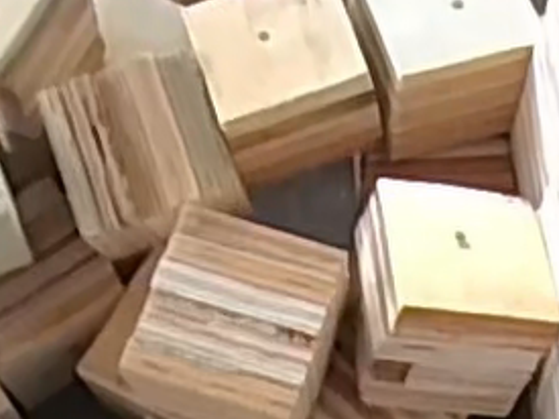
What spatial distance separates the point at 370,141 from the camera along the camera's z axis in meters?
0.793

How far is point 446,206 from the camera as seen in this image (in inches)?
28.06

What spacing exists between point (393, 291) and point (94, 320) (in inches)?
7.75

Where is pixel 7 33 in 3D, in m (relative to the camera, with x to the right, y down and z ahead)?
(-0.158, -0.102, 0.765)

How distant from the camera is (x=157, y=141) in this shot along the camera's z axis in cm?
73.4

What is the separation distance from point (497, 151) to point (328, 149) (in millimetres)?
115

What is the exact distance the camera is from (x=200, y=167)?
0.736m

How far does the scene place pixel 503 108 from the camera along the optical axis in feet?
2.629

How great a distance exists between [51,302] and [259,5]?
21.5 centimetres

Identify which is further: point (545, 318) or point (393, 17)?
point (393, 17)

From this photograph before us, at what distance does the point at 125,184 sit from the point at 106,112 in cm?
4.4

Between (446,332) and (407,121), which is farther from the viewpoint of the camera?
(407,121)

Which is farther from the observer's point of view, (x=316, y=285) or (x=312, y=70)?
(x=312, y=70)

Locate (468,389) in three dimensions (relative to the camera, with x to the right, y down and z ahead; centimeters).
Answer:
(10.4, 9.9, 71.0)

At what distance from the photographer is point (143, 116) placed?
73.8cm

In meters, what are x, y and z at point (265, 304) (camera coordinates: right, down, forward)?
(-0.007, 0.048, 0.662)

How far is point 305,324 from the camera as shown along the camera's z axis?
659 mm

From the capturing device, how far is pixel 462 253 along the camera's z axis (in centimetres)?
69.1

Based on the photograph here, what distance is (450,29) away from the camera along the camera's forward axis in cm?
75.5

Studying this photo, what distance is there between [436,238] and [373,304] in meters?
0.049
